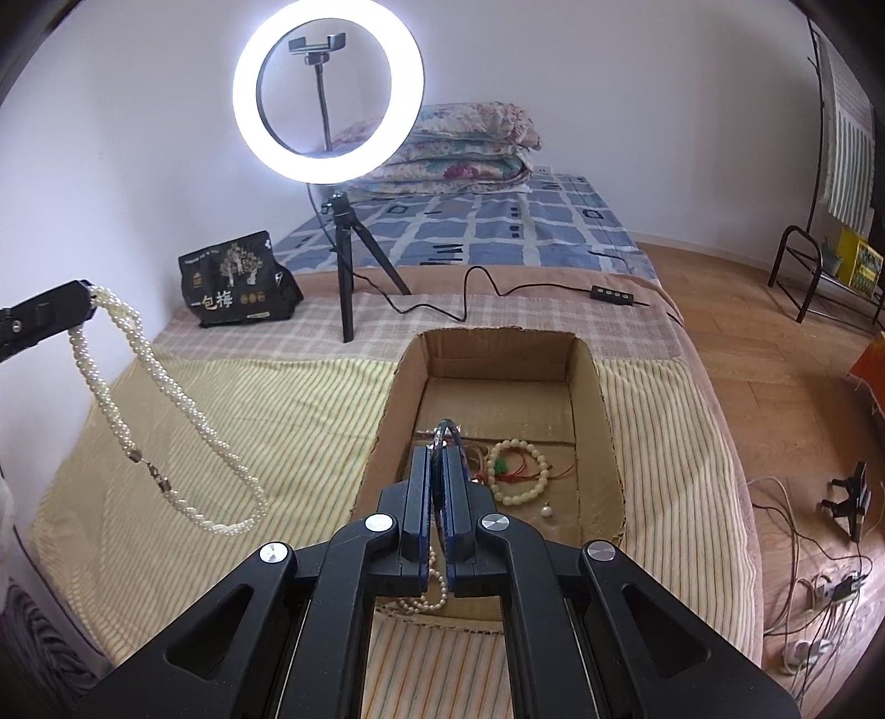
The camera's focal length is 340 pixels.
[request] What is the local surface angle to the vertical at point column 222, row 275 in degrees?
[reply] 18
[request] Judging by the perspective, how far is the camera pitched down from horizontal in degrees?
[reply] 41
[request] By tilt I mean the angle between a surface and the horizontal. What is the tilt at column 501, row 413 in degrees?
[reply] 3
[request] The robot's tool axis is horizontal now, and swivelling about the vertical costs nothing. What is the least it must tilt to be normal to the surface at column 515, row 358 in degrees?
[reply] 12
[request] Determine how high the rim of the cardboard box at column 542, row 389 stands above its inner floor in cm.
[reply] 5.3
